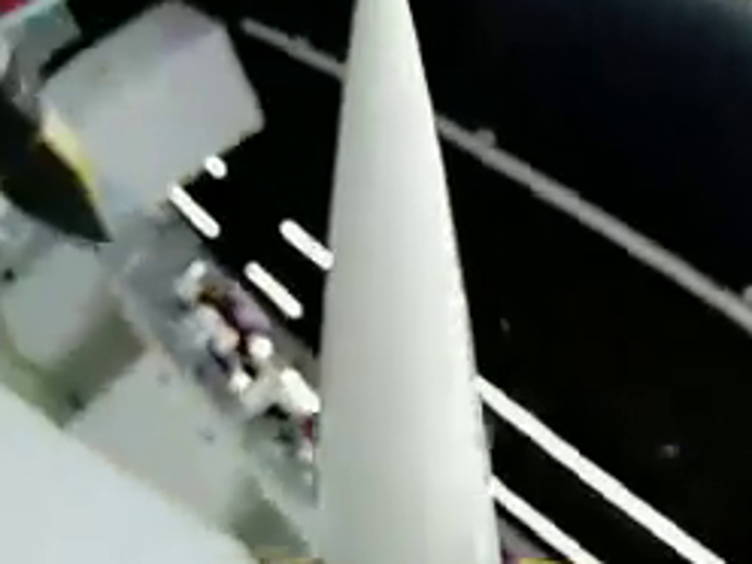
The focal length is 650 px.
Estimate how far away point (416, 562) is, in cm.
9.2
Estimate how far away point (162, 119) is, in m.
4.357
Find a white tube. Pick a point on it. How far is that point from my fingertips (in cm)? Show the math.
Where the fingertips would meet: at (481, 551), depth ~ 12.8 cm
White tube: at (410, 541), depth ~ 9.3 cm
Ahead = object depth - fingertip depth = 9.3 - 12.8 = -3.5 cm
Right of the fingertips ~ -1.4 cm
Down from the fingertips ~ -1.7 cm
Distance = sqrt(ahead**2 + right**2 + down**2) = sqrt((-3.5)**2 + (-1.4)**2 + (-1.7)**2) = 4.1 cm
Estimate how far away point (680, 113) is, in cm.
234.2
